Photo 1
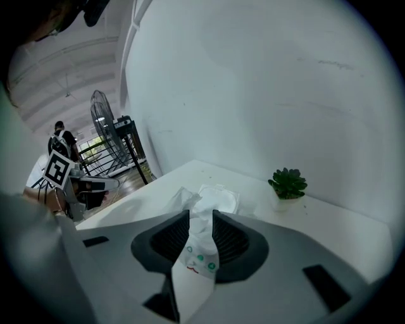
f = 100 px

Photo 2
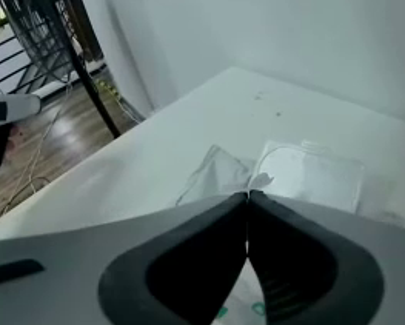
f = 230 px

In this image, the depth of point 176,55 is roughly 23 in.
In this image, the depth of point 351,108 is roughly 10 in.
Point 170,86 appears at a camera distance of 30 in.
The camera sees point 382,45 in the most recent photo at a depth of 7 in.
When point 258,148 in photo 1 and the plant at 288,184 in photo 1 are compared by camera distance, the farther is point 258,148 in photo 1.
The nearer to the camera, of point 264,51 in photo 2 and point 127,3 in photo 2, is point 264,51 in photo 2.
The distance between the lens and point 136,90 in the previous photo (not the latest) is 30 in.
